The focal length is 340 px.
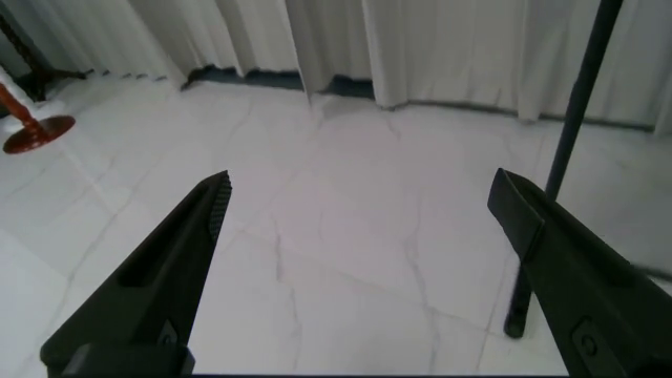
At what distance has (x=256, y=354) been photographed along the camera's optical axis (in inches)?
33.44

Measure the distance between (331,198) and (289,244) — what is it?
0.228m

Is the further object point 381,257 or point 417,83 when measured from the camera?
point 417,83

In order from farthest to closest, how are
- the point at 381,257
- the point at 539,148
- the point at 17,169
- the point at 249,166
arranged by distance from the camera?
the point at 17,169 > the point at 249,166 > the point at 539,148 > the point at 381,257

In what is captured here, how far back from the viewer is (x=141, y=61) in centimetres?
237.5

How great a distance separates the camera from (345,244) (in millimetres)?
1059

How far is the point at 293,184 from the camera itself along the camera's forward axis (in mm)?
1306

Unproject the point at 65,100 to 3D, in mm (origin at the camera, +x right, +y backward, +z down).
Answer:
(-1962, -2442, -663)

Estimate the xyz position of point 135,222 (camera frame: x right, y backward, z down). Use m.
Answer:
(-0.768, -1.302, 0.118)

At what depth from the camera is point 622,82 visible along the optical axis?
114.5 centimetres

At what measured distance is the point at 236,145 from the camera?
157.8 centimetres

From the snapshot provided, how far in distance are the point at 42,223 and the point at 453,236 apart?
1624mm

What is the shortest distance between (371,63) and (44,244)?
4.864 ft

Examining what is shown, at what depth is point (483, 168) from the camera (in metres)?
1.191

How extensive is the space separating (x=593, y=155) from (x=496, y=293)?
65.5 centimetres

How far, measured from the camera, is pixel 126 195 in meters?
1.444

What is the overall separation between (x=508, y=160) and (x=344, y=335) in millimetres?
821

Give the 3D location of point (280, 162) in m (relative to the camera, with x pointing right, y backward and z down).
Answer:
(-0.228, -1.422, -0.121)

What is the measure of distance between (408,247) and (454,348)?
0.305m

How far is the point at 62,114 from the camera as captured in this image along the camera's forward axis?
2.237m

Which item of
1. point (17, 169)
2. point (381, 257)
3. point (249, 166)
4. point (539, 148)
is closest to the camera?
point (381, 257)

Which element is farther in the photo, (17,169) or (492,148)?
(17,169)

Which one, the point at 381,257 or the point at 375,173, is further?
the point at 375,173
